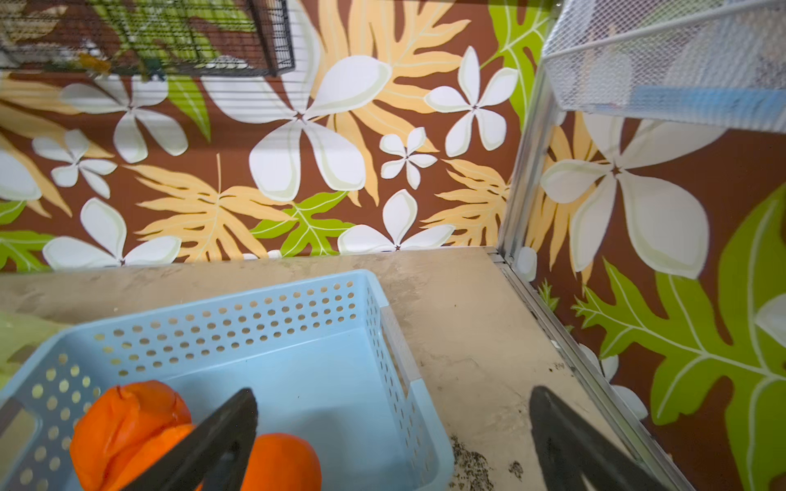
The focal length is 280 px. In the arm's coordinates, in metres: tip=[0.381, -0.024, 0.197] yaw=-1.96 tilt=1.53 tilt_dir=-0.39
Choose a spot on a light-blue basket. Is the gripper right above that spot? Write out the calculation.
Light-blue basket: at (299, 340)
Spot straight below the gripper: below the picture
Offset right in the picture ~ -0.114 m
Offset up in the picture ~ 0.180 m
Picture right, in the arm's axes = (cos(yaw), sin(yaw)) = (cos(-1.96), sin(-1.96)) = (-0.379, -0.925)
Picture up, in the arm's axes = (-sin(yaw), cos(yaw)) = (0.925, -0.379)
Move = offset right * picture right + offset up * picture up = -0.114 * (-0.379, -0.925) + 0.180 * (0.925, -0.379) = (0.210, 0.037) m
Goal = tip + move = (0.381, -0.024) + (0.210, 0.037) = (0.591, 0.013) m
Distance to move = sqrt(0.210**2 + 0.037**2) = 0.213 m
Lined up (within 0.02 m)? 0.213 >= 0.02, so no
